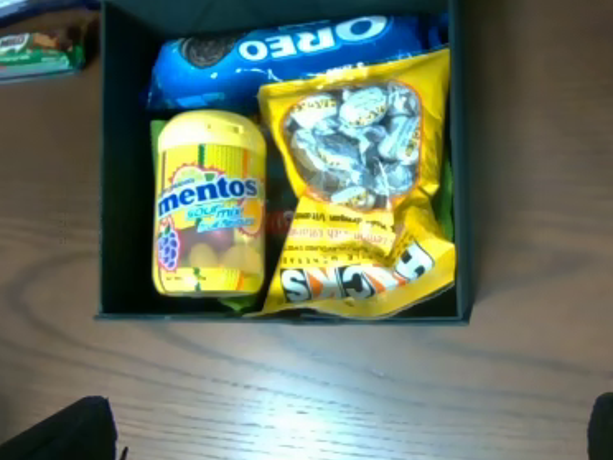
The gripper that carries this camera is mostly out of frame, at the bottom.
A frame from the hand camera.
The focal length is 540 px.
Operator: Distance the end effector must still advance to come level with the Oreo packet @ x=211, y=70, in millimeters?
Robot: 259 mm
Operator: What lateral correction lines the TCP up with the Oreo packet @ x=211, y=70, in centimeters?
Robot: 8.1 cm to the left
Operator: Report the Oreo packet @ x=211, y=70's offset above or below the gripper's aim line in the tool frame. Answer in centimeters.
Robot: 3.2 cm up
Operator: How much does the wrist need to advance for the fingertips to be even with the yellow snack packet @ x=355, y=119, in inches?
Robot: 8.2 in
